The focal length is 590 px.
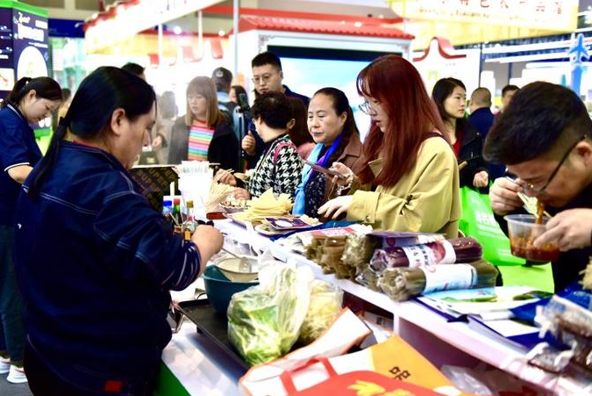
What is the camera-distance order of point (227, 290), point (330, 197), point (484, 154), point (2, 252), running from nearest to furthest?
1. point (484, 154)
2. point (227, 290)
3. point (330, 197)
4. point (2, 252)

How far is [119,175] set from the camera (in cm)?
155

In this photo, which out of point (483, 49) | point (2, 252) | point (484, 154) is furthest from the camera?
point (483, 49)

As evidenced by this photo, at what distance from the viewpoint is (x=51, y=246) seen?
155 cm

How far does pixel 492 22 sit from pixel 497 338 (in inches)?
282

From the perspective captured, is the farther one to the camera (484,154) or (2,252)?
(2,252)

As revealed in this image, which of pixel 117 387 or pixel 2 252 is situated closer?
pixel 117 387

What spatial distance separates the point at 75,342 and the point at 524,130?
125 centimetres

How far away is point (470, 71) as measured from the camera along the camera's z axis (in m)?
8.33

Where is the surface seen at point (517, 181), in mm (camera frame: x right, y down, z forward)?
(601, -45, 1616)

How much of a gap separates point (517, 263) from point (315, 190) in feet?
7.80

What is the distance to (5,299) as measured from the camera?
3702mm

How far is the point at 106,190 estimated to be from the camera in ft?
4.90

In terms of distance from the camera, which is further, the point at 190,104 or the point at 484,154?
the point at 190,104

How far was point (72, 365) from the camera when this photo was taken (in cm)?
160

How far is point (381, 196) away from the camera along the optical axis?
219 centimetres

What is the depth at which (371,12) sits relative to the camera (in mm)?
17419

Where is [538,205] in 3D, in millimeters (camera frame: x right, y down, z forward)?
(616, 20, 1506)

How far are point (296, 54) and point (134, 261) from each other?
16.2 ft

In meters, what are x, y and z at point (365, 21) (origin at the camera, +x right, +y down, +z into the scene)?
(1.38, -3.52, 11.87)

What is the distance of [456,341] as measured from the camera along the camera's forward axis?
4.53 feet

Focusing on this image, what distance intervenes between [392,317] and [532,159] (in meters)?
0.66

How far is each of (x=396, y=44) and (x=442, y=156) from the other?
4.88 metres
